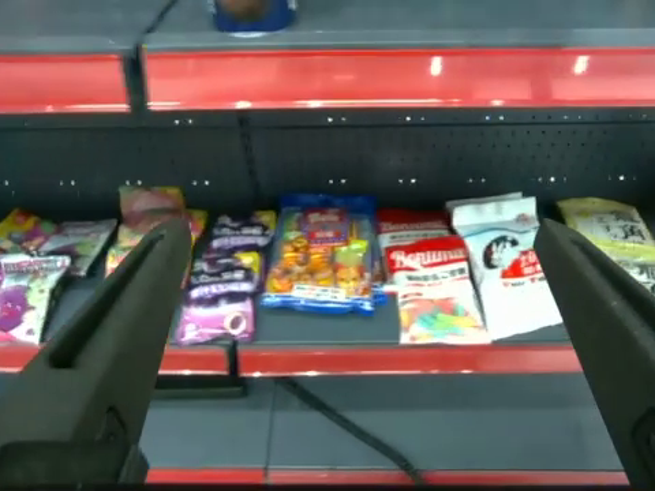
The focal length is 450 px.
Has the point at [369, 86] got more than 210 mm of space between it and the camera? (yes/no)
yes

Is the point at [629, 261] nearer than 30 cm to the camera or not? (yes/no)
no

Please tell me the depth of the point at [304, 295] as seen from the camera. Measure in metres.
About 0.626 m from the camera.

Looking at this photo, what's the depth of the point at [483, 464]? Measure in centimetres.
Close to 86.7 cm.

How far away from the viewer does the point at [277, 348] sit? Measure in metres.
Around 0.602 m.

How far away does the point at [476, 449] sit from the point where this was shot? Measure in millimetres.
Looks like 885 mm.

